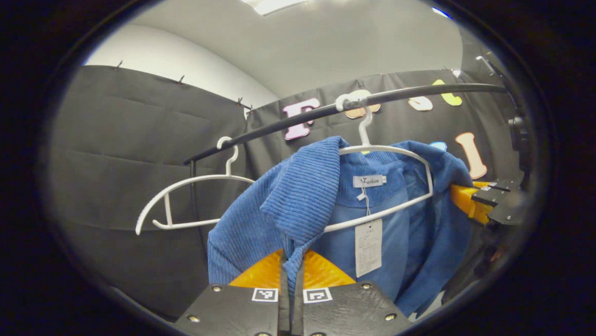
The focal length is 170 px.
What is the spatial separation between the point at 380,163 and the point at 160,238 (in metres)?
0.99

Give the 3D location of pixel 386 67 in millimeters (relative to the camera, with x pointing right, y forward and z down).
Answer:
(1520, 1923, -1866)

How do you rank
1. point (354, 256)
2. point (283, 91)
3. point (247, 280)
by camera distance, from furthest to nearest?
point (283, 91) → point (354, 256) → point (247, 280)

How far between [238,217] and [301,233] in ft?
0.23

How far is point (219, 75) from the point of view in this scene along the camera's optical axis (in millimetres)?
1702

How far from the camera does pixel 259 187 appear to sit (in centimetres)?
16.8

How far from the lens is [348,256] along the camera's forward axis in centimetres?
17.0

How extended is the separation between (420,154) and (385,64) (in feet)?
9.10

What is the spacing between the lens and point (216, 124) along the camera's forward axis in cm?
110.3

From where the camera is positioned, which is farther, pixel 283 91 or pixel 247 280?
pixel 283 91

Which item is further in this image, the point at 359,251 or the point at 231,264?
the point at 359,251

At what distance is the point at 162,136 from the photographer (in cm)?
71.6

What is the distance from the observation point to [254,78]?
8.199 feet

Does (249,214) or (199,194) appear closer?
(249,214)

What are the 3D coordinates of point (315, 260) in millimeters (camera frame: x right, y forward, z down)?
(15, 112, 84)

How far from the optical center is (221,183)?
3.224 ft

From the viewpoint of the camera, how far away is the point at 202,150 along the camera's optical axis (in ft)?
3.11

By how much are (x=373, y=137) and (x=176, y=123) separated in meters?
1.25

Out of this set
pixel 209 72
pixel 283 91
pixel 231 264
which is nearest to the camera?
pixel 231 264

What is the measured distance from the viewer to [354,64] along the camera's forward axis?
2.02m

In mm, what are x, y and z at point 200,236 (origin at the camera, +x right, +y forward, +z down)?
(-290, 391, 239)

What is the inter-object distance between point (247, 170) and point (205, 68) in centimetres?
172.1

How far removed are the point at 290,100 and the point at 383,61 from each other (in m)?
2.02
